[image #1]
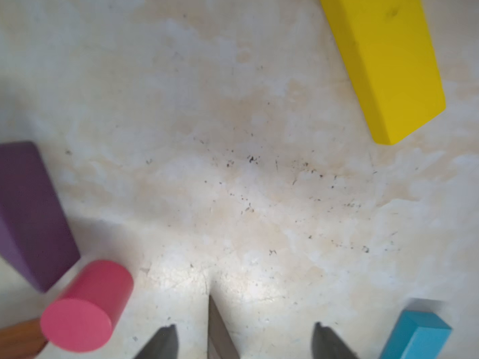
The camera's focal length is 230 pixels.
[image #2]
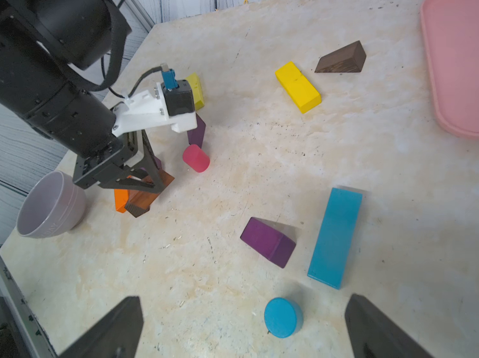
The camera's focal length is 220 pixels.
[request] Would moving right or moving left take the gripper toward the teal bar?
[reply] right
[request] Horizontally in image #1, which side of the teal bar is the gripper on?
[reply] left
